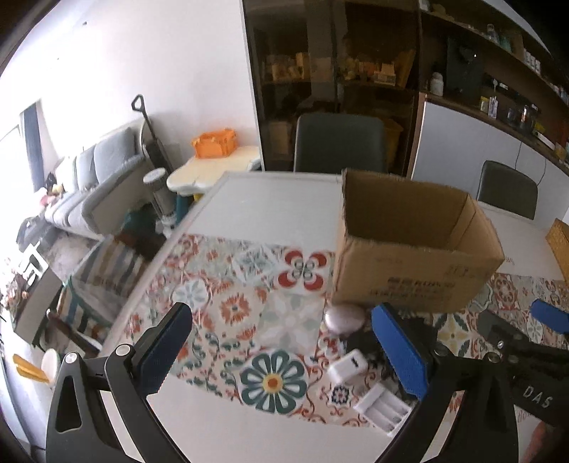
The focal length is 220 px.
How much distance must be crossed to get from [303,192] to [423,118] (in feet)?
2.43

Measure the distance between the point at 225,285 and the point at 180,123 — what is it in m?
1.74

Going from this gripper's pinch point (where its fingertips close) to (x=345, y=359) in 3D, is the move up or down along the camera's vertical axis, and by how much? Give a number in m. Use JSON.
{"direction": "down", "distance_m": 0.104}

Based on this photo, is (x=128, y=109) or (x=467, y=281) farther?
(x=128, y=109)

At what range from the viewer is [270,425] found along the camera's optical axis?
0.21 meters

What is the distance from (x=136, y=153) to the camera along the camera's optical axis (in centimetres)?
161.0

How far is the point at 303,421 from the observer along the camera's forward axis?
0.21 meters

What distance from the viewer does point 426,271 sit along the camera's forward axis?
21.7cm

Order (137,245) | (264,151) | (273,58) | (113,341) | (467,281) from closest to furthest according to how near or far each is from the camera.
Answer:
(467,281)
(113,341)
(137,245)
(273,58)
(264,151)

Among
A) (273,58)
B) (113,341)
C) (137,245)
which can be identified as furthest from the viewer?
(273,58)

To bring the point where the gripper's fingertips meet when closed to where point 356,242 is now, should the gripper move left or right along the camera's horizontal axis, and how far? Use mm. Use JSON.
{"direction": "right", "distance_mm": 76}

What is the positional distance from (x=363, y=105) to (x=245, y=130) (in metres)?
0.89

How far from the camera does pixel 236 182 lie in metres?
0.63

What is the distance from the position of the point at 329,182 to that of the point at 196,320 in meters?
0.47

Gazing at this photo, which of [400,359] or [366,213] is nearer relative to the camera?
[400,359]

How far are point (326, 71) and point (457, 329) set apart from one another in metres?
1.14

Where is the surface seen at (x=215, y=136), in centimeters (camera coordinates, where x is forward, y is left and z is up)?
(140.1, 48.2, 76.7)

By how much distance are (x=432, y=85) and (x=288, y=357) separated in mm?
1350

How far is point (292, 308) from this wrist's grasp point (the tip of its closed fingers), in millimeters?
212

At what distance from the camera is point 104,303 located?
0.35 metres

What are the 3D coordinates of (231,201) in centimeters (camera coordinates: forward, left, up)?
(55.8, 13.3, 10.7)

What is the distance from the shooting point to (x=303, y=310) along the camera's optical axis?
1.072 feet

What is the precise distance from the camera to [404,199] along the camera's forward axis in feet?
1.02

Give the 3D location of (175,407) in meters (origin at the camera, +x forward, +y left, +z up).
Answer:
(0.219, 0.154, -0.237)

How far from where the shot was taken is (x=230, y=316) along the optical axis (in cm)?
32.8

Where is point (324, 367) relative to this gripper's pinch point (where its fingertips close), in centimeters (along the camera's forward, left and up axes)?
(12.8, -5.7, -13.5)
